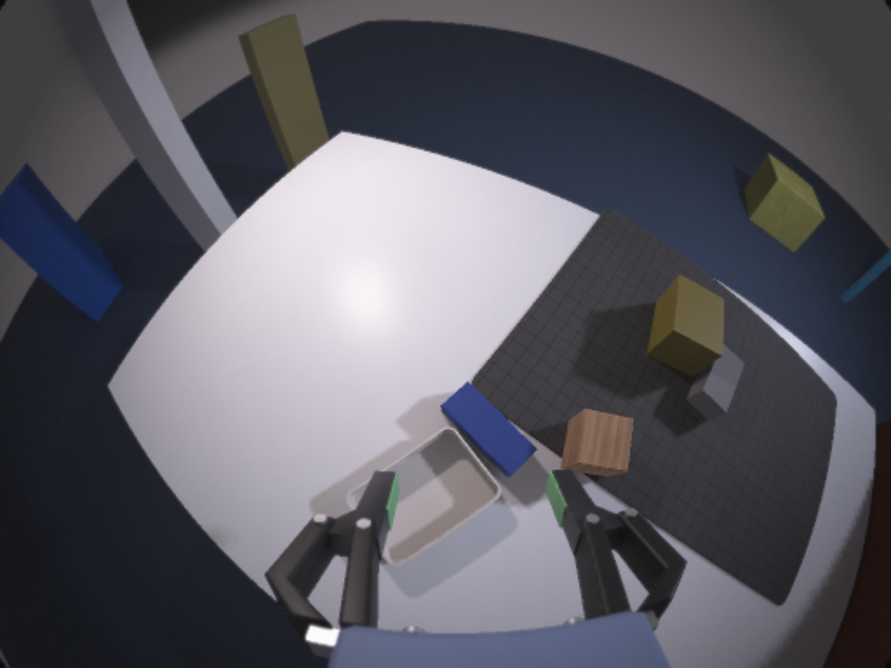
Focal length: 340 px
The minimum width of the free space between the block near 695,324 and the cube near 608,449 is 0.09 metres.
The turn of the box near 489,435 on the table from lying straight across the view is 47°.
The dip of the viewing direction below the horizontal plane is 63°.
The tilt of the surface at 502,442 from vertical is 90°.
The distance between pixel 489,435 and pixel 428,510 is 0.08 metres.
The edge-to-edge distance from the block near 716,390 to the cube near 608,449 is 0.09 metres.
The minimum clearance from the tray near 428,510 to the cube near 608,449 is 0.05 metres.
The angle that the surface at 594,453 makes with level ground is 0°.
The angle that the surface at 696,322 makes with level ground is 0°.
